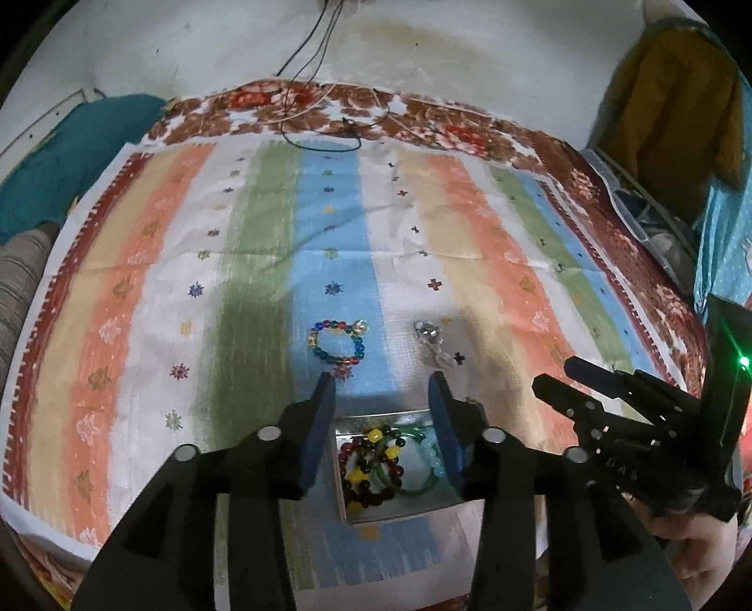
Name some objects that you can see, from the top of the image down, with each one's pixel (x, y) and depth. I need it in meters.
1. colorful beaded bracelet: [359, 327]; 0.346 m
2. colorful beaded bracelet: [381, 448]; 0.249 m
3. green bangle: [430, 482]; 0.253 m
4. colorful beaded bracelet: [356, 484]; 0.230 m

